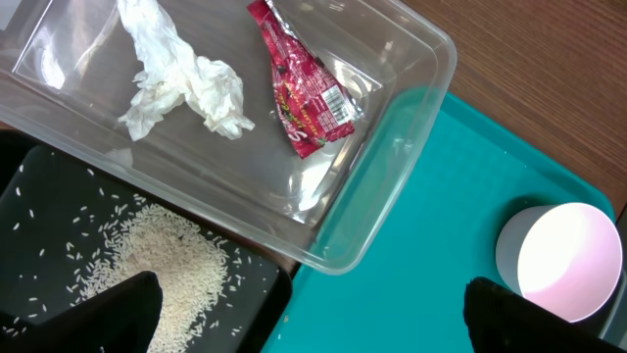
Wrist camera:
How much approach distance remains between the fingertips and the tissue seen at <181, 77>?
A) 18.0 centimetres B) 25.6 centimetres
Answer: A
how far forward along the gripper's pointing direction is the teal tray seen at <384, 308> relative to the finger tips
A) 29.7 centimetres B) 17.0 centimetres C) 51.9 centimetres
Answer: B
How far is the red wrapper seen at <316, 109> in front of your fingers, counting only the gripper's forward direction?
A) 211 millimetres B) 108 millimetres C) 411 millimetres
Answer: A
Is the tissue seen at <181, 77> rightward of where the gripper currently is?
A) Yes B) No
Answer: B
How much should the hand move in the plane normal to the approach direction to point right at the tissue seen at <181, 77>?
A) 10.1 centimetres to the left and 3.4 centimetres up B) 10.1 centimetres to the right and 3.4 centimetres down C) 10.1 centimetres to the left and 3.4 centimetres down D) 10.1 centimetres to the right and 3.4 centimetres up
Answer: A
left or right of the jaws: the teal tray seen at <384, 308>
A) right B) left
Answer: A
